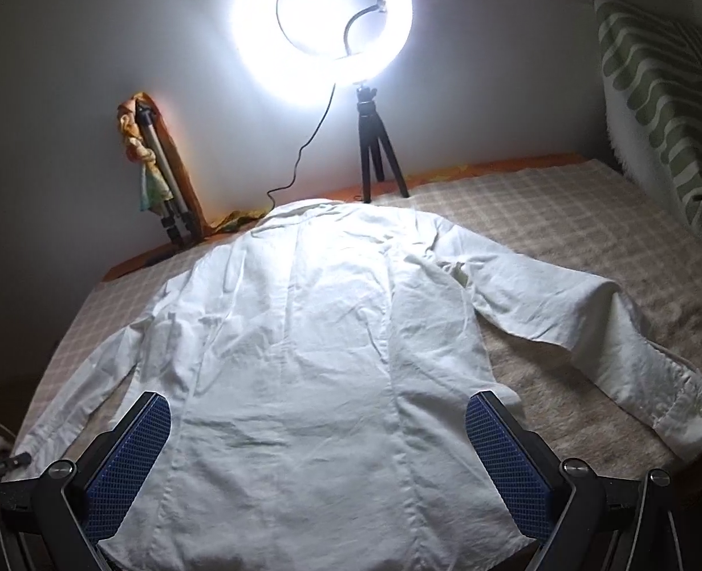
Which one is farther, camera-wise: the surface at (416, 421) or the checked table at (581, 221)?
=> checked table at (581, 221)
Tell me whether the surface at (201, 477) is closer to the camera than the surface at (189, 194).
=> yep
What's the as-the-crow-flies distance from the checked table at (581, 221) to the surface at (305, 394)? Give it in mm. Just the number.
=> 466
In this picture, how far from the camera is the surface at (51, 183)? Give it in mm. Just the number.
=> 576
